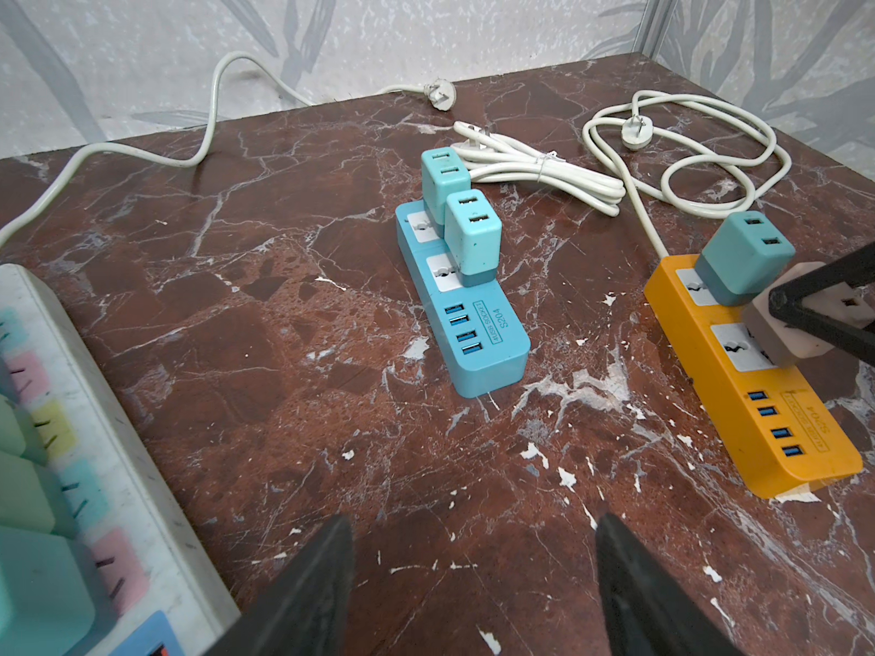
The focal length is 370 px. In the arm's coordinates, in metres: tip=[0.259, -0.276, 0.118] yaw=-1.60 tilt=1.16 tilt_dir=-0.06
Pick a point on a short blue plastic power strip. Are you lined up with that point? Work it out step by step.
Short blue plastic power strip: at (478, 340)
Spot straight below the gripper: (456, 589)
Offset right in the picture ≈ 0.010 m
Offset up in the picture ≈ 0.118 m
Picture right, in the arm's axes = (cos(yaw), sin(yaw)) = (cos(-1.60), sin(-1.60)) = (-0.029, -1.000)
Picture up, in the arm's axes = (-sin(yaw), cos(yaw)) = (1.000, -0.029)
Move = offset right × picture right + offset up × picture up = 0.010 × (-0.029, -1.000) + 0.118 × (1.000, -0.029) = (0.118, -0.013) m
New position = tip + move = (0.259, -0.276) + (0.118, -0.013) = (0.377, -0.289) m
Distance to move = √(0.118² + (-0.013)²) = 0.119 m
Lined up (within 0.02 m)? 0.119 ≥ 0.02, so no
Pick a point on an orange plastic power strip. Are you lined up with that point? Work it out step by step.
Orange plastic power strip: at (758, 408)
Spot straight below the gripper: (456, 589)
Offset right in the picture ≈ 0.171 m
Offset up in the picture ≈ 0.079 m
Picture right, in the arm's axes = (cos(yaw), sin(yaw)) = (cos(-1.60), sin(-1.60)) = (-0.029, -1.000)
Picture up, in the arm's axes = (-sin(yaw), cos(yaw)) = (1.000, -0.029)
Move = offset right × picture right + offset up × picture up = 0.171 × (-0.029, -1.000) + 0.079 × (1.000, -0.029) = (0.074, -0.173) m
New position = tip + move = (0.259, -0.276) + (0.074, -0.173) = (0.333, -0.449) m
Distance to move = √(0.074² + (-0.173)²) = 0.188 m
Lined up (within 0.02 m)? 0.188 ≥ 0.02, so no
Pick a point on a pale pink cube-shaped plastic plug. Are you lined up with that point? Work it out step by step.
Pale pink cube-shaped plastic plug: at (788, 350)
Spot straight below the gripper: (456, 589)
Offset right in the picture ≈ 0.187 m
Offset up in the picture ≈ 0.104 m
Picture right, in the arm's axes = (cos(yaw), sin(yaw)) = (cos(-1.60), sin(-1.60)) = (-0.029, -1.000)
Picture up, in the arm's axes = (-sin(yaw), cos(yaw)) = (1.000, -0.029)
Move = offset right × picture right + offset up × picture up = 0.187 × (-0.029, -1.000) + 0.104 × (1.000, -0.029) = (0.099, -0.190) m
New position = tip + move = (0.259, -0.276) + (0.099, -0.190) = (0.358, -0.466) m
Distance to move = √(0.099² + (-0.190)²) = 0.214 m
Lined up (within 0.02 m)? 0.214 ≥ 0.02, so no
